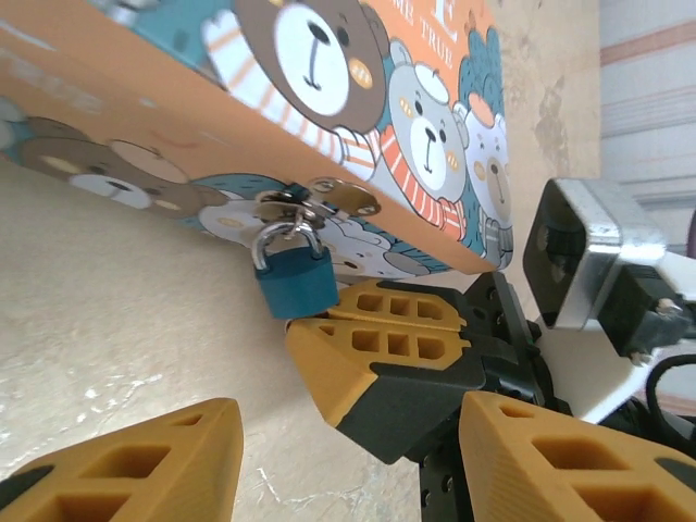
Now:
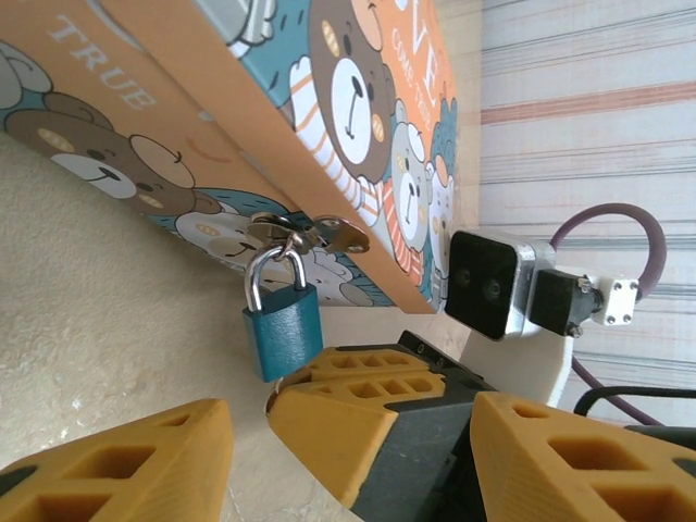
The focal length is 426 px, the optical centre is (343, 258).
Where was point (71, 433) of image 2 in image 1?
[88, 418]
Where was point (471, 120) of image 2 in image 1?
[585, 63]
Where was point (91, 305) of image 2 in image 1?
[97, 309]
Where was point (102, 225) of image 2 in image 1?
[101, 238]
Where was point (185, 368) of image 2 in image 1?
[200, 360]
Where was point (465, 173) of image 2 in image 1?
[576, 128]
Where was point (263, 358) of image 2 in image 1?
moved
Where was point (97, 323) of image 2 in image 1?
[104, 324]
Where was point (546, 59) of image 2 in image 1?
out of view
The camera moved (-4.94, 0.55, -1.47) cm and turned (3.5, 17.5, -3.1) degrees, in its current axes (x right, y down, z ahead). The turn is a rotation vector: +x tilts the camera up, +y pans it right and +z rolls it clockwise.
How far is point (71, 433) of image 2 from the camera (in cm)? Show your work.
Same point in image 1: (88, 418)
Lens distortion: small
Corrected for the turn = (88, 418) rotated by (-3.5, -17.5, 3.1) degrees = (-163, 480)
Shift in x = -163 − 71 = -234 px
Pixels from centre = -163 − 343 = -506 px
Depth = (focal length × move right − pixels from centre × move ahead) / shift = (426 × (-4.94) − (-506) × (-1.47)) / (-234) = (-2104.44 − 743.82) / (-234) = -2848.26 / (-234) = 12.2 cm
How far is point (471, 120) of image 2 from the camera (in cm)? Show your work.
Same point in image 1: (585, 63)
Lens distortion: small
Corrected for the turn = (585, 63) rotated by (-3.5, -17.5, 3.1) degrees = (439, 122)
Shift in x = 439 − 471 = -32 px
Pixels from centre = 439 − 343 = 96 px
Depth = (focal length × move right − pixels from centre × move ahead) / shift = (426 × (-4.94) − 96 × (-1.47)) / (-32) = (-2104.44 − (-141.12)) / (-32) = -1963.32 / (-32) = 61.4 cm
